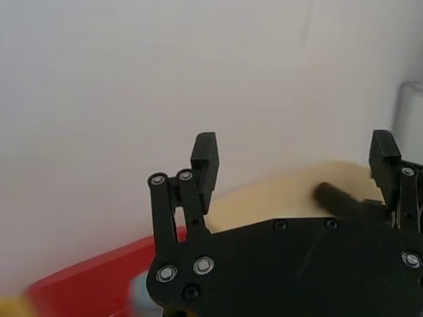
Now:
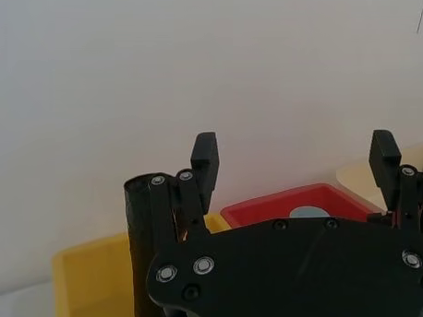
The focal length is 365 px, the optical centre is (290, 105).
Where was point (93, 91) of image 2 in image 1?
out of view
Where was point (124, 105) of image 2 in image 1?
out of view
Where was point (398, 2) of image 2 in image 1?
[280, 3]
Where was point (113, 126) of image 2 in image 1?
out of view
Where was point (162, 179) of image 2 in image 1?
on the gripper
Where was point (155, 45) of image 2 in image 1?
out of view
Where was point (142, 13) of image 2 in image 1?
out of view
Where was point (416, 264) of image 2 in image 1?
on the gripper
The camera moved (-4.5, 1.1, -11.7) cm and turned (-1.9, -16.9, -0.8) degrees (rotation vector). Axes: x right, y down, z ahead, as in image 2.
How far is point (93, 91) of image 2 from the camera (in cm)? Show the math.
Same point in image 1: out of view, so can't triangulate
Depth by eye ≈ 39.3 cm
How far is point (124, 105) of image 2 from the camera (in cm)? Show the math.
Same point in image 1: out of view, so can't triangulate
Depth by eye ≈ 41.5 cm
